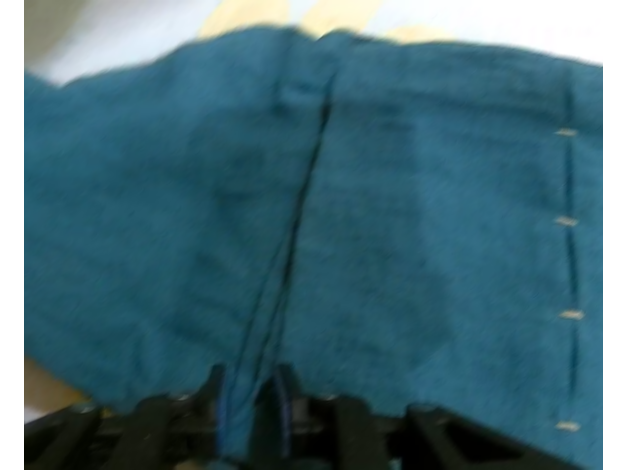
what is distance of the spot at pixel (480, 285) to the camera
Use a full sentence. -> Along the camera's viewing axis, the spot at pixel (480, 285) is 0.147 m out.
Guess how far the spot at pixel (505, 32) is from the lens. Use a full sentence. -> The spot at pixel (505, 32) is at a depth of 0.231 m.
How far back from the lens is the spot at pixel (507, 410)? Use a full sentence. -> The distance between the lens and the spot at pixel (507, 410) is 0.125 m.
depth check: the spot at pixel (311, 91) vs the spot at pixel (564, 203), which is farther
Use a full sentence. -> Of the spot at pixel (311, 91) and the spot at pixel (564, 203), the one farther from the camera is the spot at pixel (311, 91).
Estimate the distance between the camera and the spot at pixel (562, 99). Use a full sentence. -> Relative to the camera, the spot at pixel (562, 99) sits at a depth of 0.172 m.
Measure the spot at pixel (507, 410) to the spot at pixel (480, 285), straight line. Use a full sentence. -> The real-world distance between the spot at pixel (507, 410) and the spot at pixel (480, 285) is approximately 0.044 m.
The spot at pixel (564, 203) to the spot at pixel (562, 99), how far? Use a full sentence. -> The spot at pixel (562, 99) lies at a distance from the spot at pixel (564, 203) of about 0.053 m.
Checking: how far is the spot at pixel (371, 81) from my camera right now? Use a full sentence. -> The spot at pixel (371, 81) lies at roughly 0.189 m from the camera.
